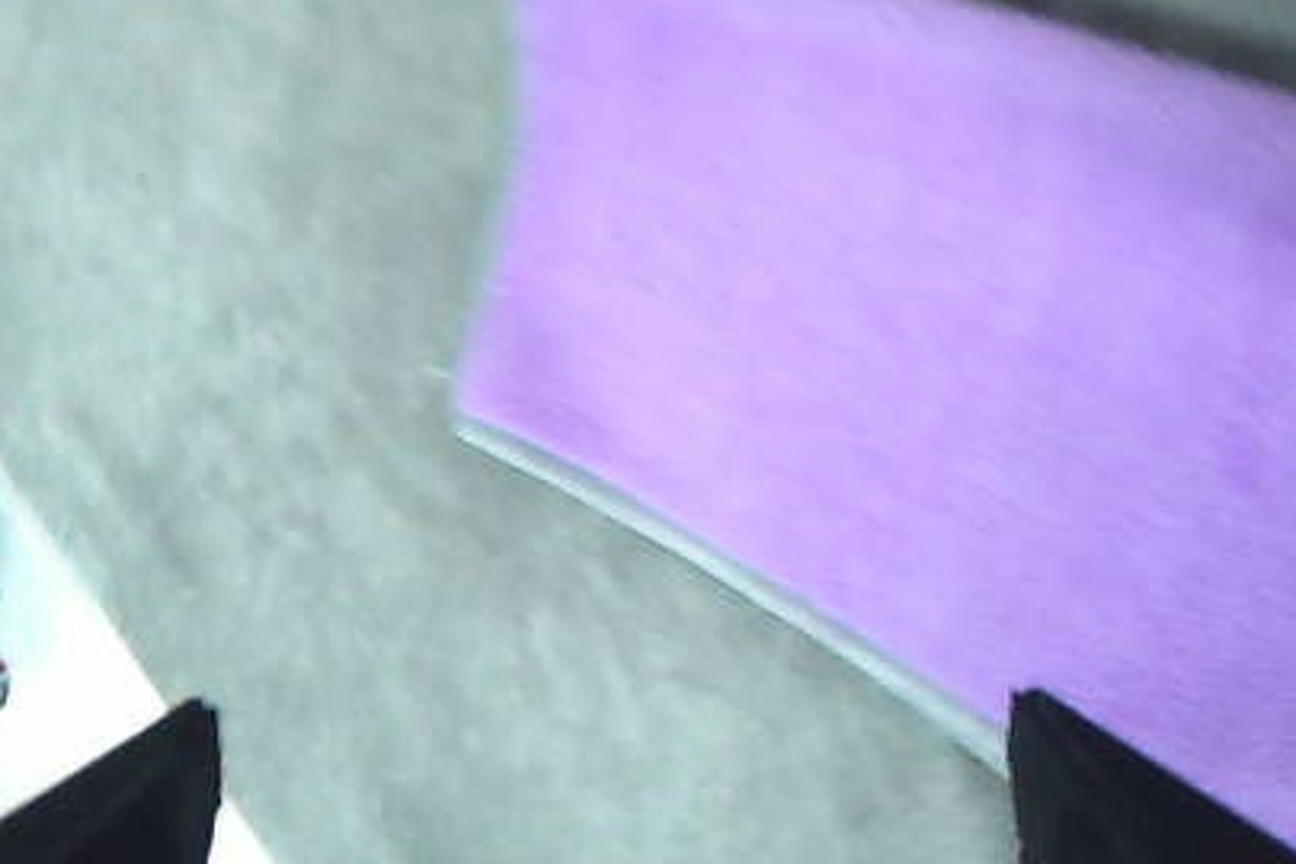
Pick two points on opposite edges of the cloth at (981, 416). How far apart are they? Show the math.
Actual span ~ 12.1 cm
Endpoints: (888, 681), (1114, 41)
Apparent span = sqrt((1114 - 888)**2 + (681 - 41)**2) = 679 px
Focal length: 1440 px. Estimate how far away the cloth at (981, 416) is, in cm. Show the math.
Depth = focal length * actual span / apparent span = 1440 * 12.1 / 679 = 25.7 cm
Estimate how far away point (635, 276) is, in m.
0.318
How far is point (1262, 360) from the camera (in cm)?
22.1
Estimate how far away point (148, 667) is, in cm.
51.0
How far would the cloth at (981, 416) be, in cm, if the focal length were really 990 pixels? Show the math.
Depth = focal length * actual span / apparent span = 990 * 12.1 / 679 = 17.6 cm
